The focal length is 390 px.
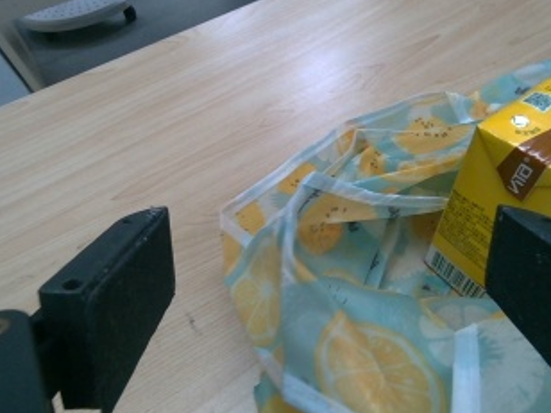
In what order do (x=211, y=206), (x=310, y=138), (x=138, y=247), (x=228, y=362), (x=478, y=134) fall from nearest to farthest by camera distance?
(x=138, y=247), (x=478, y=134), (x=228, y=362), (x=211, y=206), (x=310, y=138)

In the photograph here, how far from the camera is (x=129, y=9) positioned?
65.03 inches

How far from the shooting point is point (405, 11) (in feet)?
1.303

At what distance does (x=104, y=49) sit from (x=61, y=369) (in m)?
1.736

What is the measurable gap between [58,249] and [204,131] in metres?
0.138

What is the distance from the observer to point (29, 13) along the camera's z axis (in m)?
1.587

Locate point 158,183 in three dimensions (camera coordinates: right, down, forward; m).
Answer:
(-0.087, -0.017, 0.291)

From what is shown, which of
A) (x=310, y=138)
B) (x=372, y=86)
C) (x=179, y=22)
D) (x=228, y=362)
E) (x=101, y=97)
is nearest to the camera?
(x=228, y=362)

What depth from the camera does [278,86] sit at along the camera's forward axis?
1.130ft

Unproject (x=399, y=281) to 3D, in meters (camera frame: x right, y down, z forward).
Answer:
(0.071, 0.043, 0.221)

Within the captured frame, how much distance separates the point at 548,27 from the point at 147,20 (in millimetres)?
1637

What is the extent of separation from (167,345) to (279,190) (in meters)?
0.107

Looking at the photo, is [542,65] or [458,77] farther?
[458,77]

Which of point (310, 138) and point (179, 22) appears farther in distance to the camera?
point (179, 22)

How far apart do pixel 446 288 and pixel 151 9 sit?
1850mm

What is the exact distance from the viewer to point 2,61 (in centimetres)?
112.5

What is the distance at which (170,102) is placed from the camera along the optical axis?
348mm

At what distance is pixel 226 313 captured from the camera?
0.223 m

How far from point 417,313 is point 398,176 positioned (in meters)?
0.076

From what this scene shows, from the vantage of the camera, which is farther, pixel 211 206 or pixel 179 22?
pixel 179 22

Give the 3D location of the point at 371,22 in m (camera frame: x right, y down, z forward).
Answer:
(0.098, -0.189, 0.392)

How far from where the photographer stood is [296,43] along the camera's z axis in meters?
0.383

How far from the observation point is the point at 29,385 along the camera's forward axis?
0.049 meters
